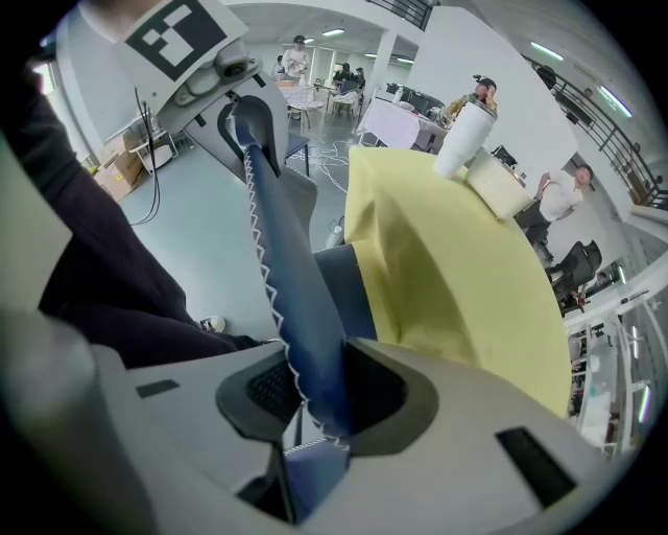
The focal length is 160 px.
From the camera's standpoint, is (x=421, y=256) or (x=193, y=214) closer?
(x=421, y=256)

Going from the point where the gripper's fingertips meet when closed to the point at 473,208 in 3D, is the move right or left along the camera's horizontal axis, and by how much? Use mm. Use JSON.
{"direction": "right", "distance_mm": 409}

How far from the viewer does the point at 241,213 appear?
45.89 inches

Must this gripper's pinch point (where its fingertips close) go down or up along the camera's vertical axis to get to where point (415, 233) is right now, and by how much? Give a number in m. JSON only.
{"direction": "up", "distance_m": 0.099}

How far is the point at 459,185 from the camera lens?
1.302 ft

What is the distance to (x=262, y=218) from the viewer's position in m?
0.104

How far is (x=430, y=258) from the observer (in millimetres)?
227

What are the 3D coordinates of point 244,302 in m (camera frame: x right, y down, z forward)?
(-0.531, 0.256, 0.872)

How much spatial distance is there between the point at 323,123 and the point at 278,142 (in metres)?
3.302

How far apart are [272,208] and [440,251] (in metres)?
0.263

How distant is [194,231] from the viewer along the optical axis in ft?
3.399

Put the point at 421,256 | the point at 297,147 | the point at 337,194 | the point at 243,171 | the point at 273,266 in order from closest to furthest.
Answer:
the point at 273,266
the point at 243,171
the point at 421,256
the point at 297,147
the point at 337,194

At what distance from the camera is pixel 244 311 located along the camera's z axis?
848 millimetres

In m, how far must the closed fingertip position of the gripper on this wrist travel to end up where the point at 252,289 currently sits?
0.954

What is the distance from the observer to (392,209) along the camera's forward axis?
0.950 feet

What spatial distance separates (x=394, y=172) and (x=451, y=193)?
0.596ft

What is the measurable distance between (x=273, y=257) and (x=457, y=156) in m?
0.534

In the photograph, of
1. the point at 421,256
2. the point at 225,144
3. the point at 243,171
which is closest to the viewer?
the point at 225,144

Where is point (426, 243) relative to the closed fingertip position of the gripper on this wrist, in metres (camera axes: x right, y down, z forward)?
(0.164, -0.080, 0.130)

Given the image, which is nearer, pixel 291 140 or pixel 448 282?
pixel 448 282

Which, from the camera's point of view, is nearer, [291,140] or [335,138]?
[291,140]

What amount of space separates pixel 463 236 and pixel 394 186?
184 millimetres

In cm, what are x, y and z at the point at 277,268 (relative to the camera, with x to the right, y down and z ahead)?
(-3.3, 0.4, 9.2)

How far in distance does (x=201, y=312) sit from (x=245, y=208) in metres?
0.873

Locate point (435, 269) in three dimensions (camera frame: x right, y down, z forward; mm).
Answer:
(163, 13, 220)

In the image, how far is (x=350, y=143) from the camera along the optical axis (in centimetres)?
208.2

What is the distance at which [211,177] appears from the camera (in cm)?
133.8
